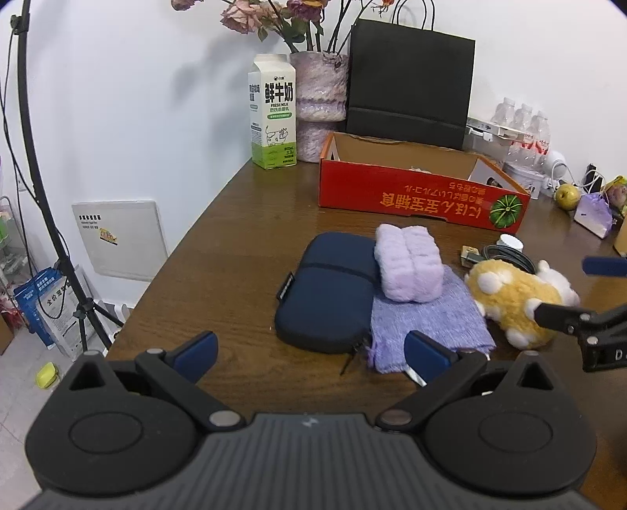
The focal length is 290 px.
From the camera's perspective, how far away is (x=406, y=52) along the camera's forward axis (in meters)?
0.45

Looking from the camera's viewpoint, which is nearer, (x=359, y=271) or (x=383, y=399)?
(x=383, y=399)

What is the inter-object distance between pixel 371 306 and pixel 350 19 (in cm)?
63.9

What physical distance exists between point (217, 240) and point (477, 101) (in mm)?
686

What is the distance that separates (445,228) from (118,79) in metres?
0.89

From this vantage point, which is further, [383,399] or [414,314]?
[414,314]

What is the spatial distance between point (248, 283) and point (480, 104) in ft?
2.30

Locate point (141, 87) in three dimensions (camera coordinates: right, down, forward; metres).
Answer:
(-0.465, -0.476, 0.595)

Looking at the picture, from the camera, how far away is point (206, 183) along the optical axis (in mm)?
758

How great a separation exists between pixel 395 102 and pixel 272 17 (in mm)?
307

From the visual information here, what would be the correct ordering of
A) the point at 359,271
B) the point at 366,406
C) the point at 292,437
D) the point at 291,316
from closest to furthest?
the point at 292,437 → the point at 366,406 → the point at 291,316 → the point at 359,271

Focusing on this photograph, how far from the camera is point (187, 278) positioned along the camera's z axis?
275 millimetres

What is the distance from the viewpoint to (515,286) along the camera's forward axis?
0.20m

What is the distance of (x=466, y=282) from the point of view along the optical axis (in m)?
0.24

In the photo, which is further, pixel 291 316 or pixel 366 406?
pixel 291 316

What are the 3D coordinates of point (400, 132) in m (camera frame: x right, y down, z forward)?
(0.182, -0.263, 0.539)

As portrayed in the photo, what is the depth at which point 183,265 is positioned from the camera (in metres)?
0.29

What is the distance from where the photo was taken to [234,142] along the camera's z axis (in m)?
0.69

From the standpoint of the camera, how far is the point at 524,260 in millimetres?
304

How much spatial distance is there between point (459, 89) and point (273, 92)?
37.0cm

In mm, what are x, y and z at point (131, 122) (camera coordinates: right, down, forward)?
(-515, -398, 652)

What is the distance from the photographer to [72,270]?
1.669ft

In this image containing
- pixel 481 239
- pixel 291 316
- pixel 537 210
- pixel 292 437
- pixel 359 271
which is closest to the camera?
pixel 292 437
